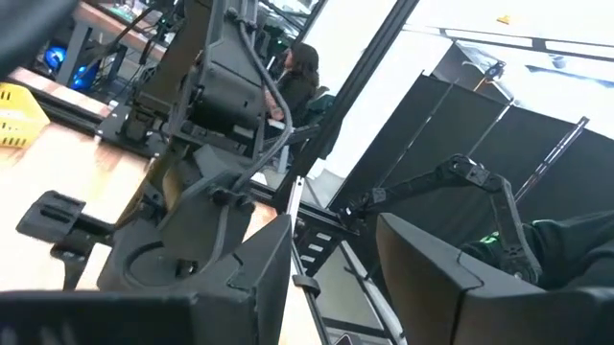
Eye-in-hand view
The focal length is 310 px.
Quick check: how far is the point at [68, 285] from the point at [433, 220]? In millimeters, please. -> The distance is about 2311 millimeters.
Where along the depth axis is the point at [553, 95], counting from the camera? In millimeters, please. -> 3027 millimeters.
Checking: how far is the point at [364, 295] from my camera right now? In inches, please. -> The camera is 98.7 inches from the point at [364, 295].
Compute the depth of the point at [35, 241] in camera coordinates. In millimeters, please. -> Estimated at 358 millimeters.
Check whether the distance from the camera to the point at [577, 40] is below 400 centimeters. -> yes
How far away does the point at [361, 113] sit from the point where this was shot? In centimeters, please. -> It's 392.9 centimeters away.
